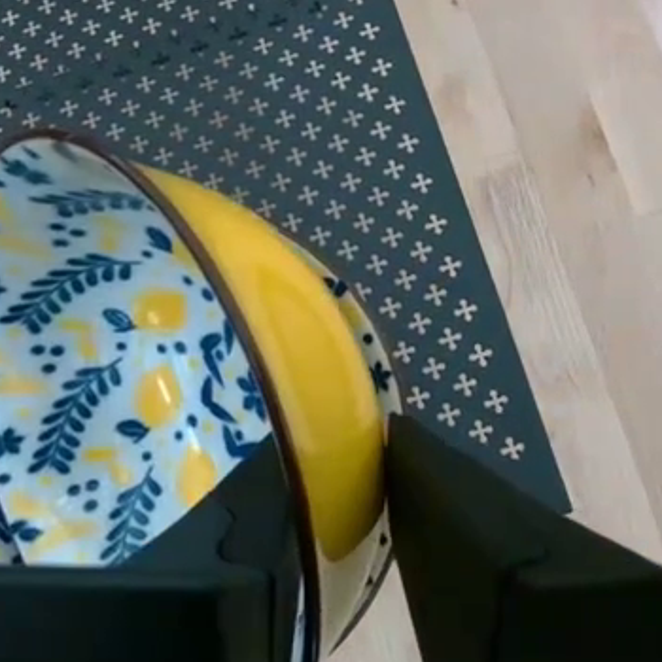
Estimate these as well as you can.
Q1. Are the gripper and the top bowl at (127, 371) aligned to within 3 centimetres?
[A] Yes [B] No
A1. [B]

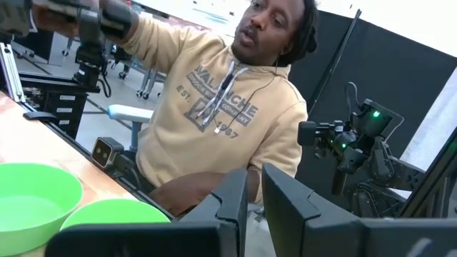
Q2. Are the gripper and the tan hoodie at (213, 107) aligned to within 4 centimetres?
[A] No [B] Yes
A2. [A]

